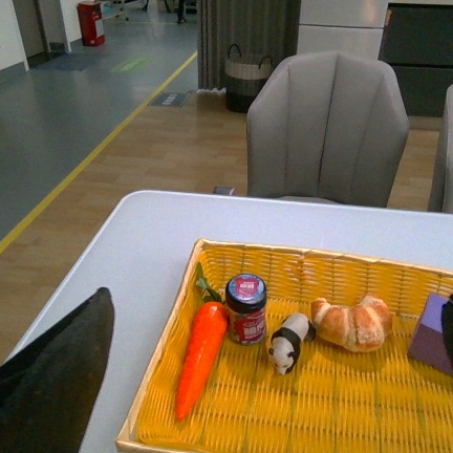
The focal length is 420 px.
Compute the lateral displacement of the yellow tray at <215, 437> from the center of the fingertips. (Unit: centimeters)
left 2.8 cm

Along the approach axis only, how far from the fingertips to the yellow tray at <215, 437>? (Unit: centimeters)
16.7 cm

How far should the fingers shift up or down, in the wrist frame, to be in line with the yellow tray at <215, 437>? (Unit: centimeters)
down 32.1 cm

